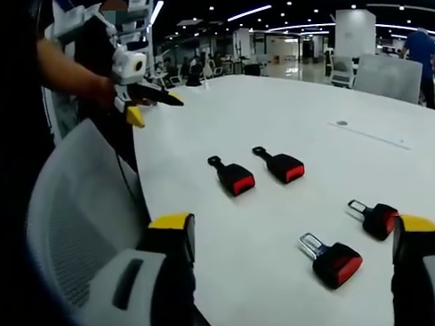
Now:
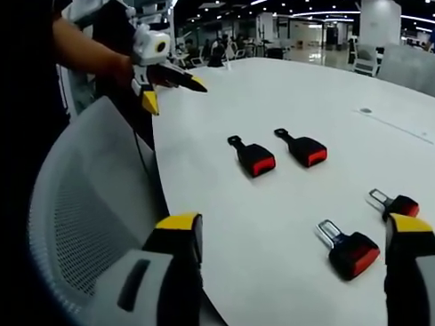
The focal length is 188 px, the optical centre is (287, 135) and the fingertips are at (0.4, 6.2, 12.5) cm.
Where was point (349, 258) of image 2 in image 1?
[331, 268]
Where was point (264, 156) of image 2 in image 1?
[244, 175]
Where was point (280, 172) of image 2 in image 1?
[260, 190]
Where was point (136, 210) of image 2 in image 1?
[122, 231]
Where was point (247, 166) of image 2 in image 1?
[228, 186]
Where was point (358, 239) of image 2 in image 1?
[339, 249]
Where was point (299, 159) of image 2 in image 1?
[277, 176]
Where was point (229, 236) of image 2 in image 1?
[214, 254]
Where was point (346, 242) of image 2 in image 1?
[328, 253]
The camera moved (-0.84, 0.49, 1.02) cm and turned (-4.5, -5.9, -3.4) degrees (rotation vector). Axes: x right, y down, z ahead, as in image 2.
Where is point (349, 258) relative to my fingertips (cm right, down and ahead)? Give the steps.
In image 1: (331, 268)
Lens distortion: too large to triangulate
Depth by eye ≈ 16.5 cm
Right of the camera ≈ 6.7 cm
Down from the camera ≈ 13.4 cm
From the fingertips = (right, down, depth) - fingertips = (6.7, 13.4, 16.5) - (0.4, 6.2, 12.5) = (6.3, 7.2, 4.0) cm
If I closed now, would that point be between the fingertips? no
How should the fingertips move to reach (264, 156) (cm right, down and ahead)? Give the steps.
In image 1: (244, 175)
Lens distortion: small
With the camera's turn undone = (244, 175) rotated by (4.5, 5.9, 3.4) degrees = (263, 157)
Shift in x = 263 - 264 = -1 px, too small to triangulate
Depth by eye ≈ 32.0 cm
Right of the camera = (x - centre x) * depth / focal length = (264 - 287) * 32.0 / 188 = -3.9 cm
Down from the camera = (y - centre y) * depth / focal length = (156 - 135) * 32.0 / 188 = 3.6 cm
From the fingertips = (right, down, depth) - fingertips = (-3.9, 3.6, 32.0) - (0.4, 6.2, 12.5) = (-4.3, -2.6, 19.5) cm
If I closed now, would that point be between the fingertips? no
